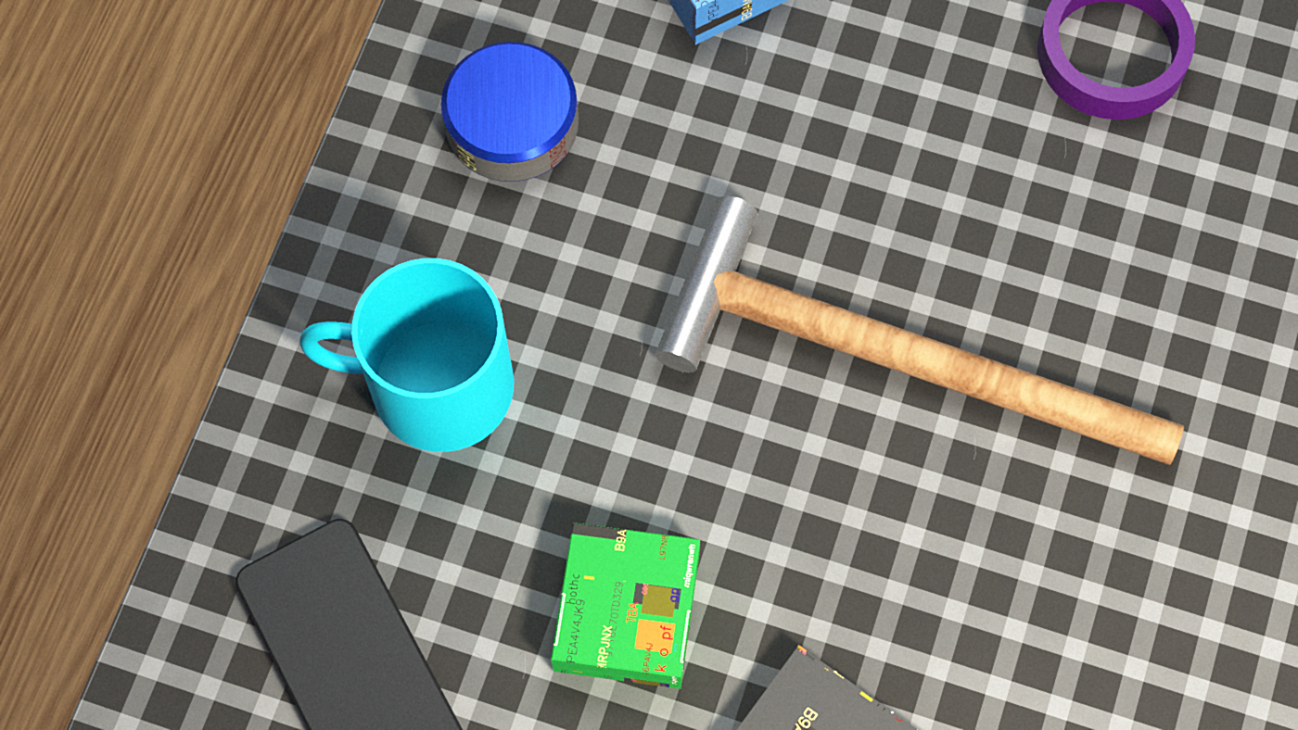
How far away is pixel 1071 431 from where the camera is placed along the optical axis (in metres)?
1.360

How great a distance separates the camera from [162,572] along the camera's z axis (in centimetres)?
133.5

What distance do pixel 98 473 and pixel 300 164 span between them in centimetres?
37.2

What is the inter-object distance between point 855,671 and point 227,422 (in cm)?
40.6

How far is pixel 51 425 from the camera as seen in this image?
7.158 feet

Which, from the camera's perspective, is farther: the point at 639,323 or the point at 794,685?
the point at 639,323

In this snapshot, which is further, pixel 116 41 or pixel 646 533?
pixel 116 41

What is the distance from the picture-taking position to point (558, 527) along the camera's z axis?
1342 mm

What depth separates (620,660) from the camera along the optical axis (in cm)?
128.1

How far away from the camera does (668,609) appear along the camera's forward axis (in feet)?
4.238

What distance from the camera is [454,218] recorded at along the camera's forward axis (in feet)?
4.644

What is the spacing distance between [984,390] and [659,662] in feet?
0.843

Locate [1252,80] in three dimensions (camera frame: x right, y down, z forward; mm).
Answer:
(386, -182, 1444)

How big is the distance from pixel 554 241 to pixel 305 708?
32.8cm

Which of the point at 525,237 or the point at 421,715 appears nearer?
the point at 421,715

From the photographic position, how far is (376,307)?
4.329 feet

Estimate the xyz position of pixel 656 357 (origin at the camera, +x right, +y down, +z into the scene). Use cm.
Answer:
(0.5, -0.5, 136.9)
